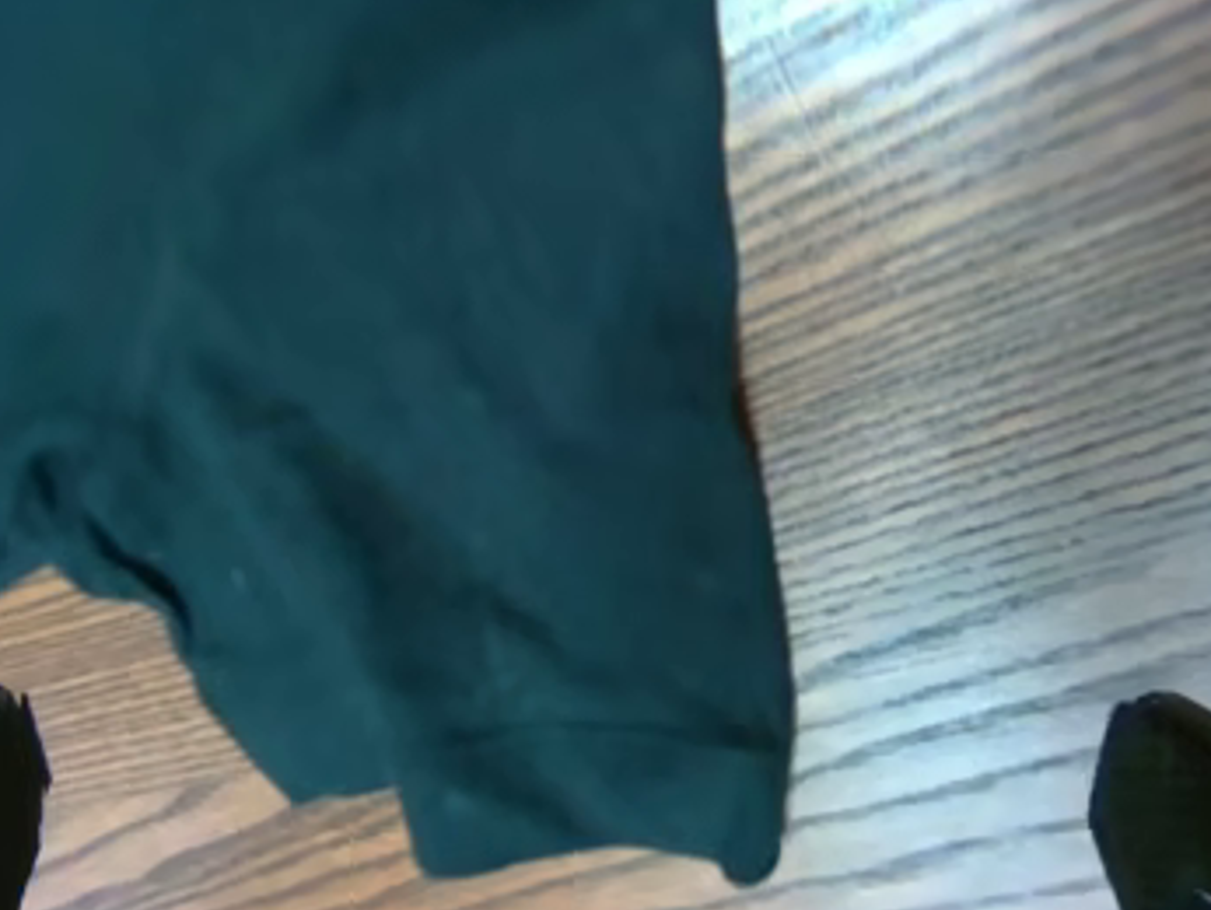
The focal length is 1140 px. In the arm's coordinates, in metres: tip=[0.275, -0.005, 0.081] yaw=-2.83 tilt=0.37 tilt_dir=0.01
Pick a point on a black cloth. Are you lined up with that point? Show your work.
Black cloth: pixel (92, 106)
Where the gripper would land: (770, 388)
Error right in the picture ≈ -0.125 m
Error up in the picture ≈ 0.036 m
Picture right, in the arm's axes = (cos(yaw), sin(yaw)) = (cos(-2.83), sin(-2.83)) = (-0.952, -0.307)
Picture up, in the arm's axes = (-sin(yaw), cos(yaw)) = (0.307, -0.952)
Move = error right × picture right + error up × picture up = -0.125 × (-0.952, -0.307) + 0.036 × (0.307, -0.952) = (0.130, 0.004) m
New position = tip + move = (0.275, -0.005) + (0.130, 0.004) = (0.405, -0.001) m
Length of the move = √(0.130² + 0.004²) = 0.130 m
Lined up (within 0.02 m)? 0.130 ≥ 0.02, so no
